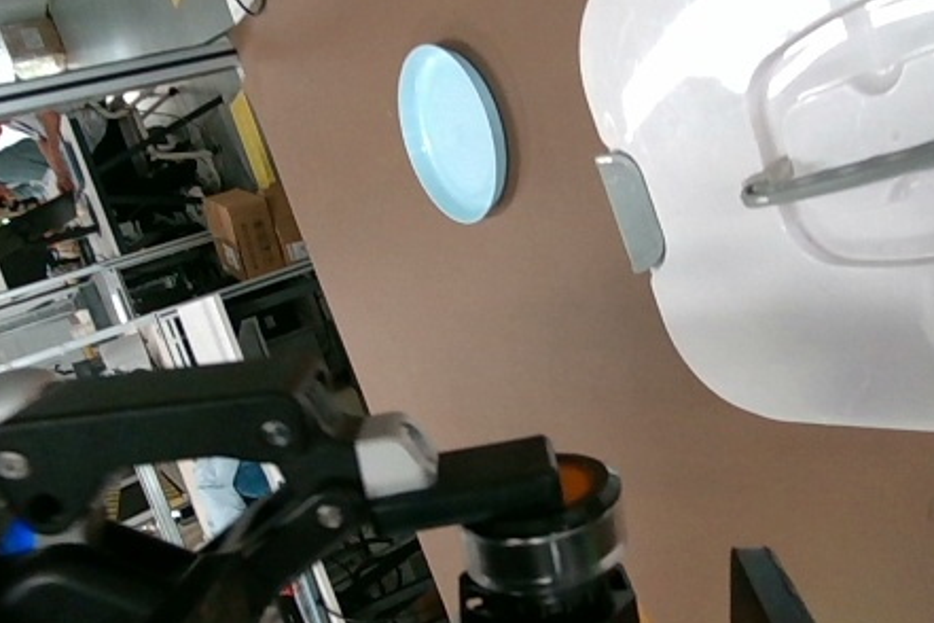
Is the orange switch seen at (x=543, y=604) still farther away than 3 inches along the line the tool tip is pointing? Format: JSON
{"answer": false}

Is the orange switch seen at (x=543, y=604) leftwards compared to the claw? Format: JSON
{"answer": false}

